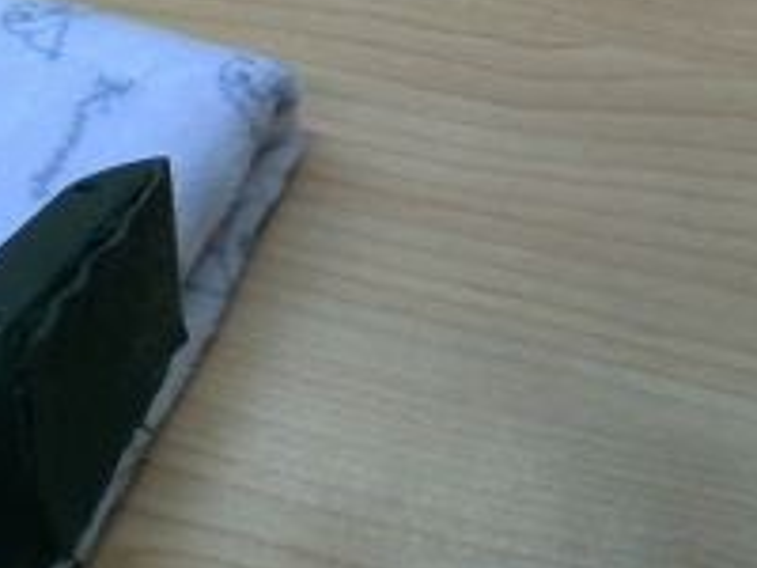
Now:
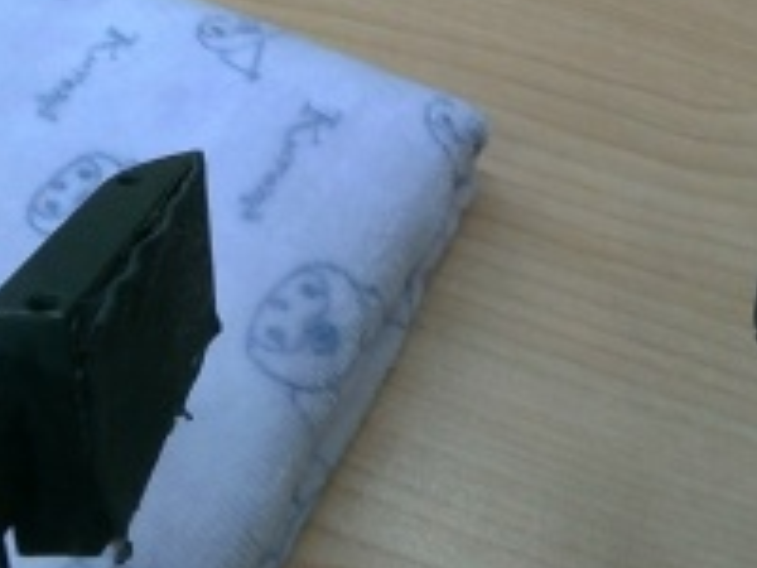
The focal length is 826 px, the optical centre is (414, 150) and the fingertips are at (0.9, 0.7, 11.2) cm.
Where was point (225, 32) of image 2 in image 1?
[31, 16]
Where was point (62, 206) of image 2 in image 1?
out of view
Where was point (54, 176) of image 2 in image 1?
out of view
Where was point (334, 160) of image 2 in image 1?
[120, 127]
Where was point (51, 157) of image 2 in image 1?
out of view
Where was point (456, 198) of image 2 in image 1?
[267, 158]
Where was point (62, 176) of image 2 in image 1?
out of view
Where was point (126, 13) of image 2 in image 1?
out of view
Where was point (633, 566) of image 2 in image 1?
[480, 521]
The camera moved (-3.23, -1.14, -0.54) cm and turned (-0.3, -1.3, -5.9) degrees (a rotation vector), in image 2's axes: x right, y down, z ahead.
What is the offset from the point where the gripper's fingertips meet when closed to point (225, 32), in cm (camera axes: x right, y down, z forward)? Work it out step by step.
In image 1: (31, 16)
Lens distortion: small
Without the rotation = (31, 16) rotated by (0.3, 1.3, 5.9) degrees = (69, -24)
Parallax in x = 69 - 225 = -156 px
Pixels from centre = 69 - 414 = -345 px
Depth = (focal length * move right - pixels from centre * move ahead) / parallax = (826 * (-3.23) - (-345) * (-0.54)) / (-156) = (-2667.98 - 186.3) / (-156) = -2854.28 / (-156) = 18.3 cm
Right of the camera = (x - centre x) * depth / focal length = (225 - 414) * 18.3 / 826 = -4.2 cm
Down from the camera = (y - centre y) * depth / focal length = (32 - 150) * 18.3 / 826 = -2.6 cm
From the fingertips = (right, down, depth) - fingertips = (-4.2, -2.6, 18.3) - (0.9, 0.7, 11.2) = (-5.1, -3.3, 7.1) cm
Would the fingertips close on that exact spot? no
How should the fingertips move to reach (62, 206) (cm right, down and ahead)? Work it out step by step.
In image 1: out of view, so can't triangulate
Estimated depth ~ 15.6 cm
Right of the camera = (x - centre x) * depth / focal length = (62 - 414) * 15.6 / 826 = -6.6 cm
Down from the camera = (y - centre y) * depth / focal length = (206 - 150) * 15.6 / 826 = 1.1 cm
From the fingertips = (right, down, depth) - fingertips = (-6.6, 1.1, 15.6) - (0.9, 0.7, 11.2) = (-7.5, 0.4, 4.4) cm
Would the fingertips close on that exact spot? no
